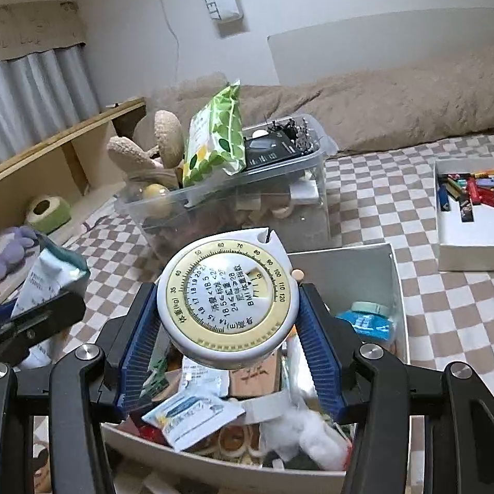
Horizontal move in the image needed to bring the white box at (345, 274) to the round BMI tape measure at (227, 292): left.
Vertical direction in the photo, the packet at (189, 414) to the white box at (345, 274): up.
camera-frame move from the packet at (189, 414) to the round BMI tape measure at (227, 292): 3.4 centimeters to the right, 15.4 centimeters up and 13.5 centimeters back
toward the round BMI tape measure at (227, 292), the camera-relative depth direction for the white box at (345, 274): closer
